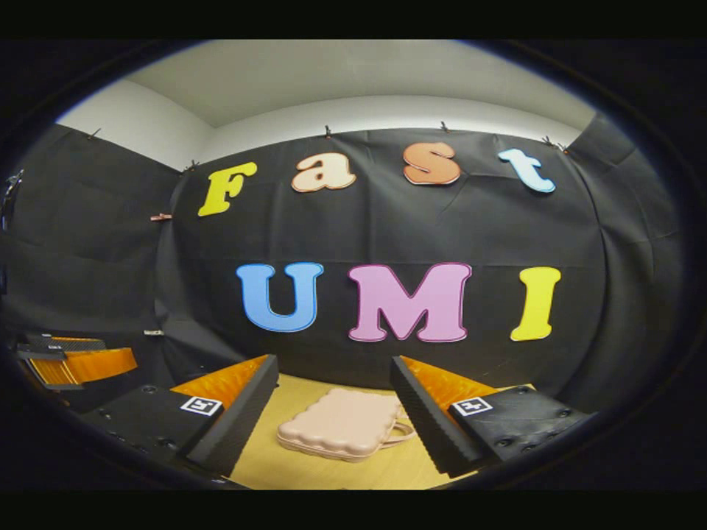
At what distance from the camera does the spot at pixel (177, 149) appear (centimetres)? Round it. 144 cm
At what distance from the camera does the spot at pixel (254, 388) appear (centimetres)? Round it. 9 cm
At what distance from the camera does the spot at pixel (312, 148) appear (centimetres)? Round it. 90 cm
At what distance from the camera does the spot at pixel (319, 311) appear (centimetres)? Round it. 78 cm
At what distance from the camera does the spot at pixel (403, 225) appear (centimetres)? Round it. 75 cm
